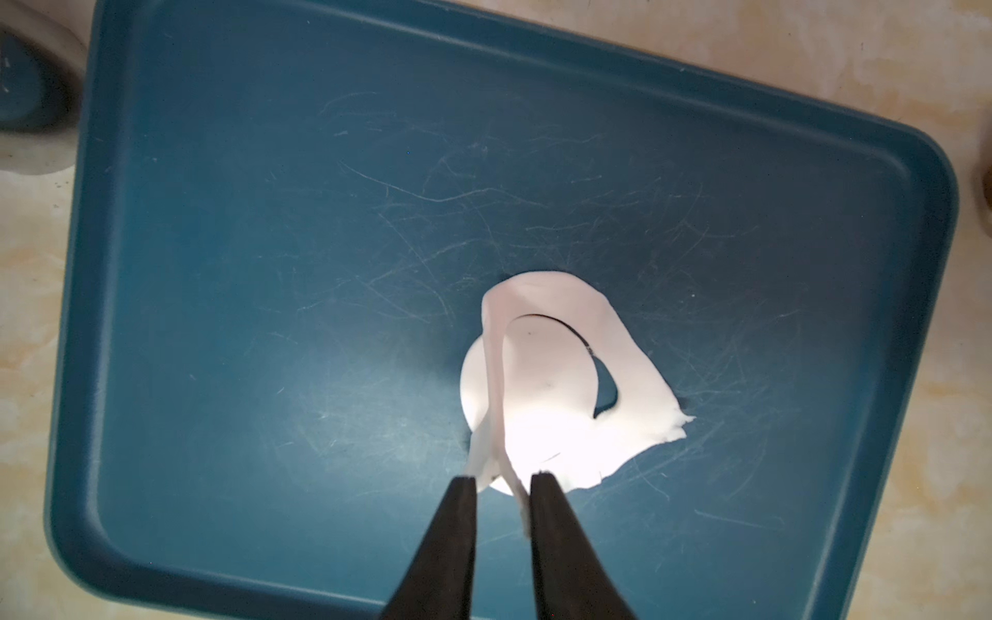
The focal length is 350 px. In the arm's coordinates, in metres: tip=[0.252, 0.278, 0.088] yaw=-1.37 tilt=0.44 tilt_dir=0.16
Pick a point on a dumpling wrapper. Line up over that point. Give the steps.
Dumpling wrapper: pixel (542, 386)
Going straight down, the gripper lands at: (498, 419)
Gap right in the image ≈ 0.020 m
Gap up in the image ≈ 0.014 m
Image right, in the arm's axes = (cos(yaw), sin(yaw)) = (cos(-1.37), sin(-1.37)) = (0.199, -0.980)
Image up, in the arm's axes = (-sin(yaw), cos(yaw)) = (0.980, 0.199)
Move = gap right * image right + gap up * image up = 0.020 * (0.199, -0.980) + 0.014 * (0.980, 0.199) = (0.018, -0.017) m
Target = tip + move = (0.252, 0.278) + (0.018, -0.017) = (0.270, 0.261) m
Length of the move = sqrt(0.018^2 + (-0.017)^2) = 0.025 m
Lined up to begin with (within 0.02 m)? 0.025 >= 0.02, so no
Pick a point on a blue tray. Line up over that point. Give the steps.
Blue tray: pixel (269, 242)
Going straight down, the gripper lands at: (498, 419)
Gap right in the image ≈ -0.103 m
Gap up in the image ≈ 0.075 m
Image right, in the arm's axes = (cos(yaw), sin(yaw)) = (cos(-1.37), sin(-1.37)) = (0.199, -0.980)
Image up, in the arm's axes = (-sin(yaw), cos(yaw)) = (0.980, 0.199)
Move = gap right * image right + gap up * image up = -0.103 * (0.199, -0.980) + 0.075 * (0.980, 0.199) = (0.053, 0.116) m
Target = tip + move = (0.252, 0.278) + (0.053, 0.116) = (0.305, 0.394) m
Length of the move = sqrt(0.053^2 + 0.116^2) = 0.128 m
Lined up to begin with (within 0.02 m)? 0.128 >= 0.02, so no
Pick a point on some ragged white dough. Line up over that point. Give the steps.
Ragged white dough: pixel (634, 386)
Going straight down, the gripper lands at: (498, 419)
Gap right in the image ≈ 0.064 m
Gap up in the image ≈ 0.014 m
Image right, in the arm's axes = (cos(yaw), sin(yaw)) = (cos(-1.37), sin(-1.37)) = (0.199, -0.980)
Image up, in the arm's axes = (-sin(yaw), cos(yaw)) = (0.980, 0.199)
Move = gap right * image right + gap up * image up = 0.064 * (0.199, -0.980) + 0.014 * (0.980, 0.199) = (0.026, -0.060) m
Target = tip + move = (0.252, 0.278) + (0.026, -0.060) = (0.278, 0.218) m
Length of the move = sqrt(0.026^2 + (-0.060)^2) = 0.065 m
Lined up to begin with (within 0.02 m)? 0.065 >= 0.02, so no
